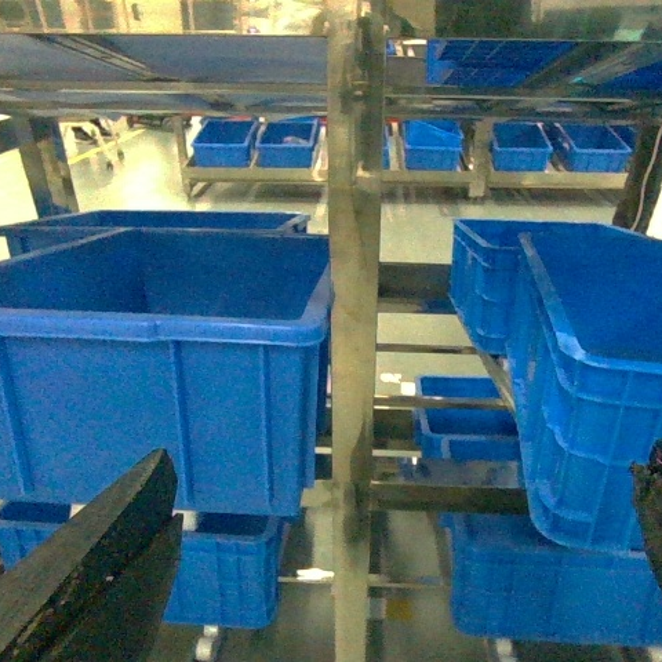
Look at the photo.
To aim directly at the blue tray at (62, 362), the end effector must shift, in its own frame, down.
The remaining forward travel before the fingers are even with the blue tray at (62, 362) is 11.0 inches.
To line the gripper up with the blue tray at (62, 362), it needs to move 9.1 inches to the left.
